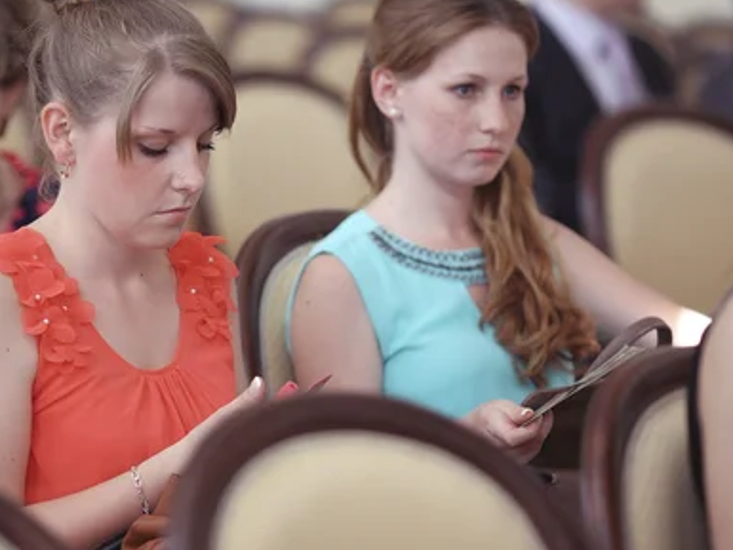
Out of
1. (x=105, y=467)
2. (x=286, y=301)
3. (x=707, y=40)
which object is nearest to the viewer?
(x=105, y=467)

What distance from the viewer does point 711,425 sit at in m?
2.99

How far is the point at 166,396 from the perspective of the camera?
3.98m

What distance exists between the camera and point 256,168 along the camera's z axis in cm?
734

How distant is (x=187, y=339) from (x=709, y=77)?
5.99 m

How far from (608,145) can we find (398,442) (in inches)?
150

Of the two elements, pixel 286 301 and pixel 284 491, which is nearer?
pixel 284 491

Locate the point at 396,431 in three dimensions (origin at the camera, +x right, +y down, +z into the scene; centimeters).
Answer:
(3, 14, 293)

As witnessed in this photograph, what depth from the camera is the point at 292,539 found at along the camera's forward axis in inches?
107

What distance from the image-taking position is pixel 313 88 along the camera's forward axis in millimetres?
7578

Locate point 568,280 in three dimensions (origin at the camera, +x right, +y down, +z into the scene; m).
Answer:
(0.31, 0.01, 5.13)

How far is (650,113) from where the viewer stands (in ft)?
22.7

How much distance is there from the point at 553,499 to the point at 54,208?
1247 millimetres

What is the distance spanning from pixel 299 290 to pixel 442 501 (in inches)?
75.5

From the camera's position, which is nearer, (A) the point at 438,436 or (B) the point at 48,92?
(A) the point at 438,436

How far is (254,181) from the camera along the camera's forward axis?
7313 millimetres

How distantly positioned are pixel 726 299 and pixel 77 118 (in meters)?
1.11

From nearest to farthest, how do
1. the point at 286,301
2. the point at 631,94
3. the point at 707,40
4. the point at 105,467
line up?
the point at 105,467 < the point at 286,301 < the point at 631,94 < the point at 707,40

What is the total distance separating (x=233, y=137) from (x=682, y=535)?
159 inches

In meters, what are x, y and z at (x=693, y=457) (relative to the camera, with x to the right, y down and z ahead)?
(0.31, 0.18, 3.16)

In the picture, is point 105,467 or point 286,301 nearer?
point 105,467

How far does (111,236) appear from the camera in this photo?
4021 millimetres

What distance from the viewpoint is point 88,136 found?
12.7 feet
